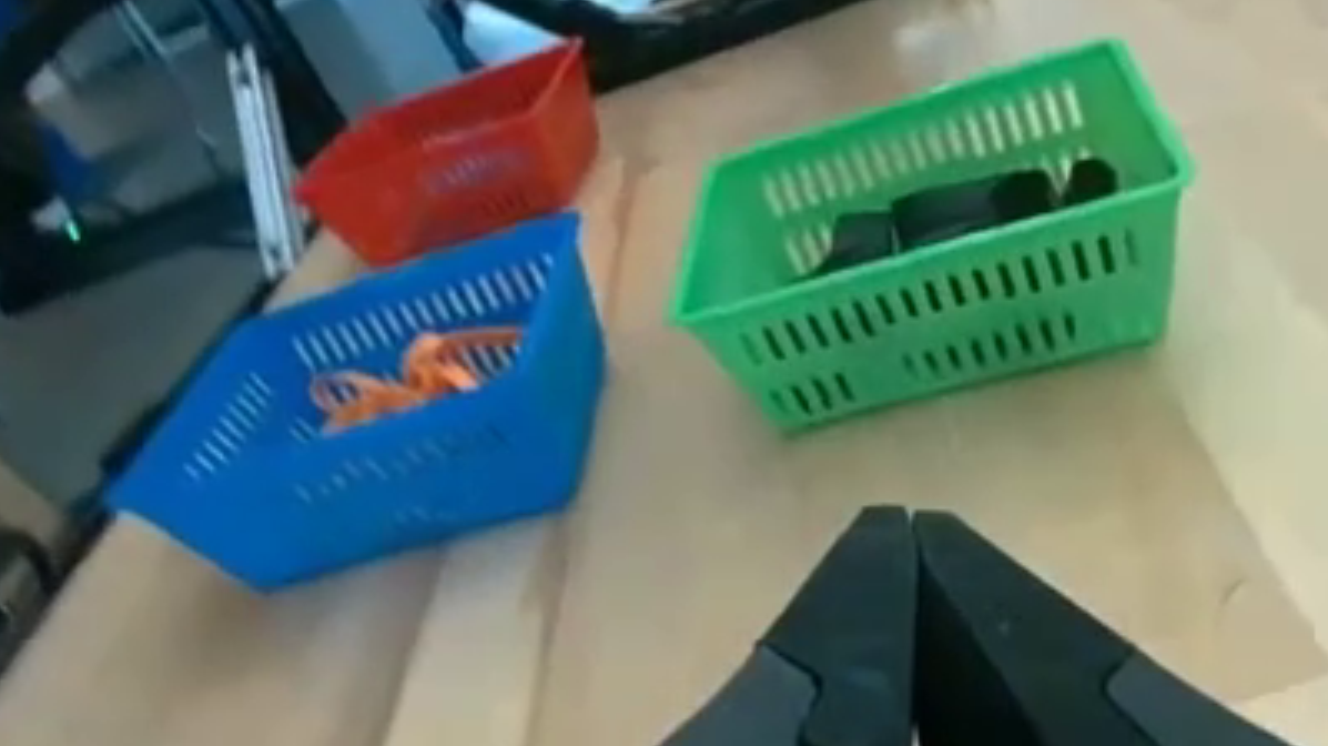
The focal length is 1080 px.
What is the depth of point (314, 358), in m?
0.43
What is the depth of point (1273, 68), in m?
0.43
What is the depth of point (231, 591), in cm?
38.6
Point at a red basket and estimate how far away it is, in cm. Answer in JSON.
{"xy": [457, 161], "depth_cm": 54.5}
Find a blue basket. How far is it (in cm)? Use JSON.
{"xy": [294, 504], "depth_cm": 34.1}
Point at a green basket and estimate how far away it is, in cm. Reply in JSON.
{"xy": [1026, 294], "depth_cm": 30.8}
